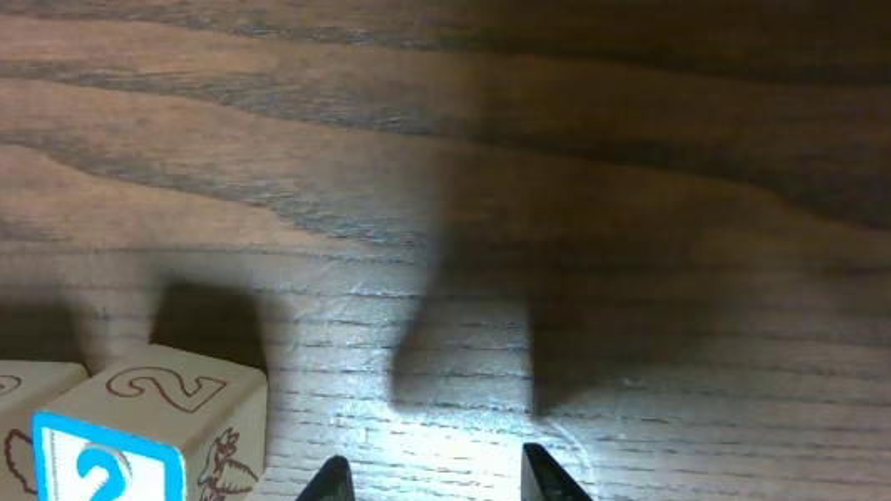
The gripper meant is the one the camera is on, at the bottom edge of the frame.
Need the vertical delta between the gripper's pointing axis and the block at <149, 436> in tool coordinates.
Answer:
Just 1.3cm up.
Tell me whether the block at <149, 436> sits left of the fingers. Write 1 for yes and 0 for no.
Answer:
1
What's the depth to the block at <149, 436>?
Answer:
The depth is 8.9cm.
